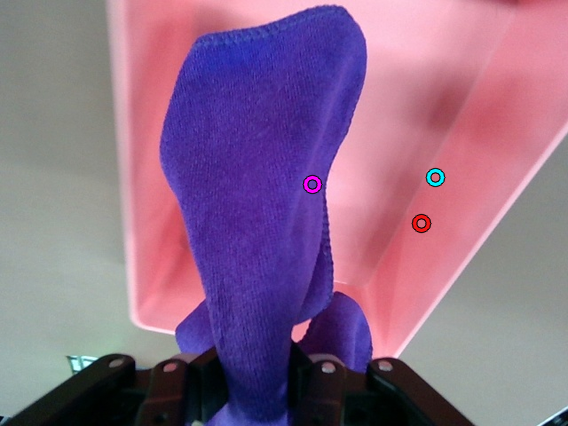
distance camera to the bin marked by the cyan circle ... 293 millimetres
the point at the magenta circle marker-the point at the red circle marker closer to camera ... The point at the magenta circle marker
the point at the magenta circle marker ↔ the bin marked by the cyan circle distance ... 205 millimetres
